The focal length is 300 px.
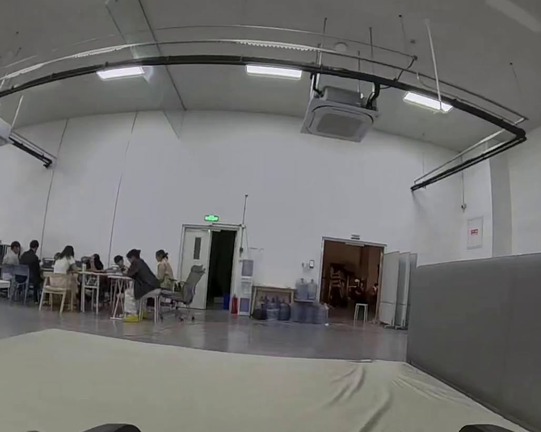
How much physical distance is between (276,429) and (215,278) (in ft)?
22.65

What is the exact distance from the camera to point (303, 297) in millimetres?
6578

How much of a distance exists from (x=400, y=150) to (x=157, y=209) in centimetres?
661.1

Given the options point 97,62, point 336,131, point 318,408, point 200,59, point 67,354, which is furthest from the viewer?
point 97,62

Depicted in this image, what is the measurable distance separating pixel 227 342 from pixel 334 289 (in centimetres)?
448.6

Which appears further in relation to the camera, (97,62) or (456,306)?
(97,62)

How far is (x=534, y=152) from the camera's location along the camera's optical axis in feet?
18.18

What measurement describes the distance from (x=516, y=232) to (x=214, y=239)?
783.2 centimetres

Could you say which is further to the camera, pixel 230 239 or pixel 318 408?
pixel 230 239

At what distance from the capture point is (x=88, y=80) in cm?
623.1

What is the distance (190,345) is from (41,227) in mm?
6823

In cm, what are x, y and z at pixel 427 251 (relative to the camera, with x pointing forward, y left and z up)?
(726.5, -418.8, -80.7)

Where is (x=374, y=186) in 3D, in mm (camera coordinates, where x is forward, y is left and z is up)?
(7586, -2707, 843)

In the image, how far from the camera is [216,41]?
12.815 ft

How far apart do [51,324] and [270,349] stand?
3.17 m

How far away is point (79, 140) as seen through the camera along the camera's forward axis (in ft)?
25.16

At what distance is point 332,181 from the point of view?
756.2 centimetres

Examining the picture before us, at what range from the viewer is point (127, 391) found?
709 millimetres

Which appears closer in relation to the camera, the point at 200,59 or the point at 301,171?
the point at 200,59

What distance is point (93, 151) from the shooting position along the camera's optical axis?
758.3cm

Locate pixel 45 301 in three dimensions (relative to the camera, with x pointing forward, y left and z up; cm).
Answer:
(464.1, 444.1, -136.5)

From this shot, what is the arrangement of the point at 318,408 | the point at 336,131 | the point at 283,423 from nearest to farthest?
the point at 283,423
the point at 318,408
the point at 336,131

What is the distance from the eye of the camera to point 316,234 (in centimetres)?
726.3
